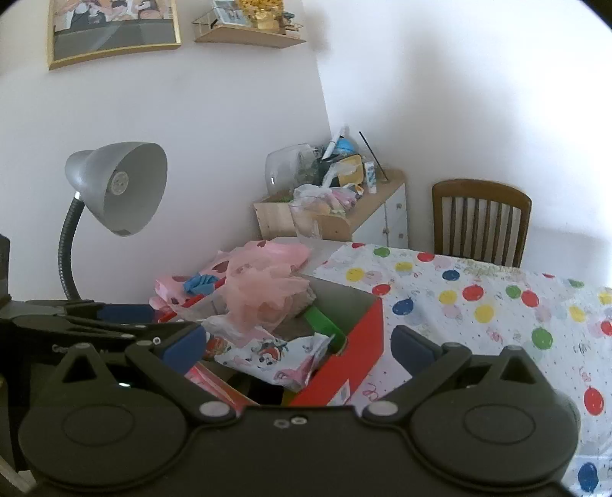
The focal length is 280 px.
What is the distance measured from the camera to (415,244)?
4.324 feet

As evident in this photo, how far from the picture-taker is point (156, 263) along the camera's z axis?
69.4 centimetres

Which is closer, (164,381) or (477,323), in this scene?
(164,381)

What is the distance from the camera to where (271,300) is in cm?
39.1

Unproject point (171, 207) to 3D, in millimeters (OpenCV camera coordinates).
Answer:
(-351, -145, 711)

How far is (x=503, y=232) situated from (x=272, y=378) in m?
1.143

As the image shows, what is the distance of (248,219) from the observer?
0.942m

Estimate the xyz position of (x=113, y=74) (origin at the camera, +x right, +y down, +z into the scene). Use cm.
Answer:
(-47.1, -46.7, 48.1)

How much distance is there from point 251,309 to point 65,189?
20.55 inches

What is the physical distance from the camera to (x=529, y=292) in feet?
1.404

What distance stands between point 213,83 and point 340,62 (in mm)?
668

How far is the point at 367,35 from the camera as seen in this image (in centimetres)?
93.2

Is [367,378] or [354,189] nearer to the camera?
[367,378]

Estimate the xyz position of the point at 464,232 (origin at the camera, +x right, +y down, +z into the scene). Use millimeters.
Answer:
(725, -127, 1112)

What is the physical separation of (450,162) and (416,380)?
124.0 cm

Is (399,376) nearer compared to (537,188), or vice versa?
(399,376)

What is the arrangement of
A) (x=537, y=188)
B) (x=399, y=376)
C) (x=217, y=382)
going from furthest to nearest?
(x=537, y=188)
(x=399, y=376)
(x=217, y=382)

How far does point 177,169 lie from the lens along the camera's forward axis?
2.306 ft

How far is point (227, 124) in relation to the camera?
2.655 ft

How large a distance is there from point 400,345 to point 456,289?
467 millimetres

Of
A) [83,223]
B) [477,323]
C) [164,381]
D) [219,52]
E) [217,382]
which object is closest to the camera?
[164,381]

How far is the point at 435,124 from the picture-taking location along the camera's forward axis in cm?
100.6

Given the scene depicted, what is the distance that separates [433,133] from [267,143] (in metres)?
0.693
